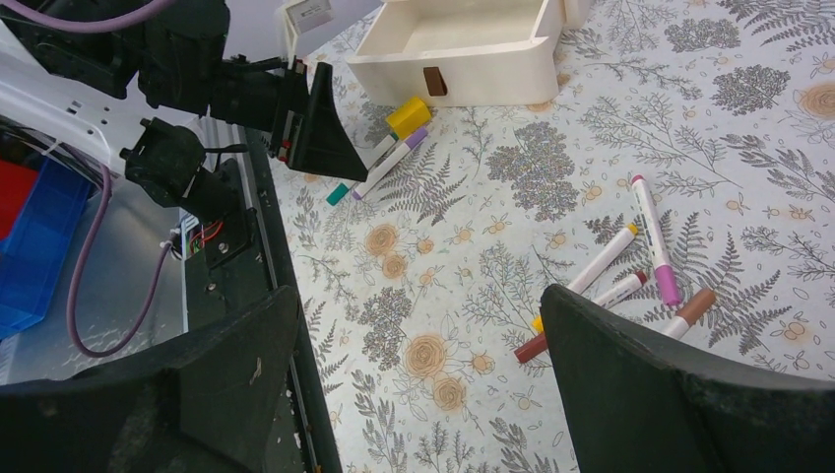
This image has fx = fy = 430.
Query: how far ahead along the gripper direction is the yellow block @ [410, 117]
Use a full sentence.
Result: The gripper's remaining advance to be level with the yellow block @ [410, 117] is 377 mm.
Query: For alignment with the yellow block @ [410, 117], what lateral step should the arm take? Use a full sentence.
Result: To be in line with the yellow block @ [410, 117], the fingertips should slide 14 mm left.
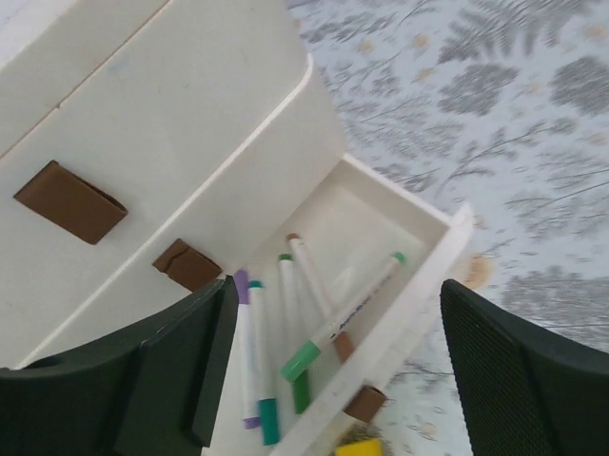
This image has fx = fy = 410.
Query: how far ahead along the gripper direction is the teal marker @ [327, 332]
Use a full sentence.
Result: The gripper's remaining advance to be level with the teal marker @ [327, 332] is 57 mm.
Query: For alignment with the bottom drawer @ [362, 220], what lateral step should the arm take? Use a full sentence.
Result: To be in line with the bottom drawer @ [362, 220], the fingertips should slide 18 mm right.
